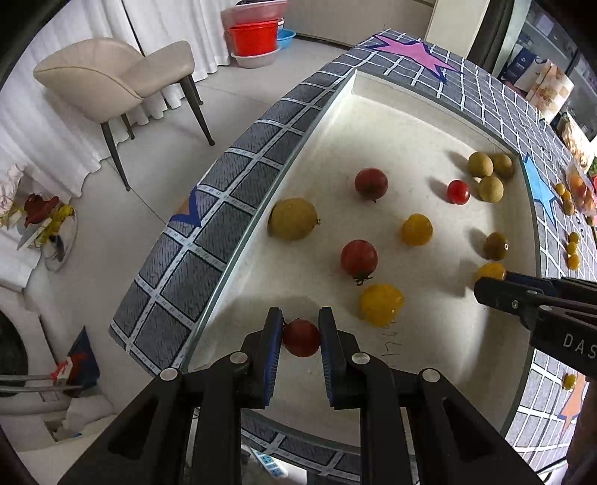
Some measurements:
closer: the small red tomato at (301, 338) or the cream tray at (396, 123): small red tomato
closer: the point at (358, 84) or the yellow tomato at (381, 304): yellow tomato at (381, 304)
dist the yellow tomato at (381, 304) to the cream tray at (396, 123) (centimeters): 18
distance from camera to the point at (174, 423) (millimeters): 45
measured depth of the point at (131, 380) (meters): 0.57
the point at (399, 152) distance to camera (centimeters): 17
